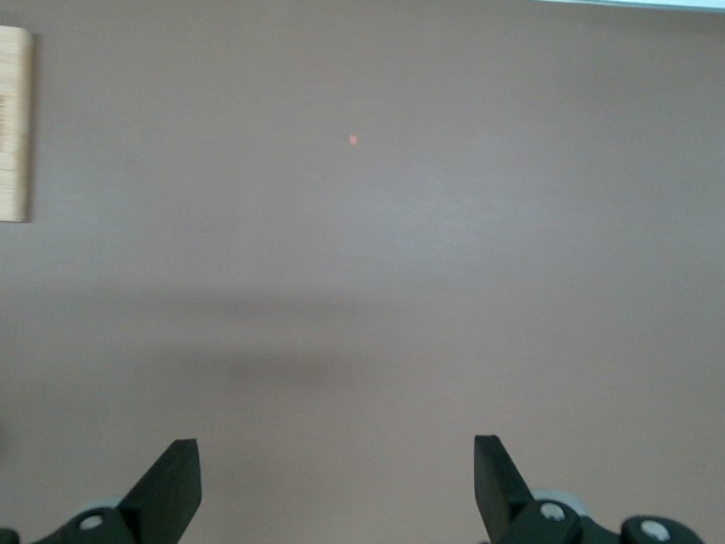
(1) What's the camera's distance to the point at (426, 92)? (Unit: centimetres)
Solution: 58.7 centimetres
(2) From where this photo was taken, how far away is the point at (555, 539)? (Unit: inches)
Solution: 3.7 inches
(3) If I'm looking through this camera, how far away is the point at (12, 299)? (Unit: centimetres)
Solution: 60.1 centimetres
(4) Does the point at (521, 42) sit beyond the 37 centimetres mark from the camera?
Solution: yes
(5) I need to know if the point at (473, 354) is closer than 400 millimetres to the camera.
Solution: no
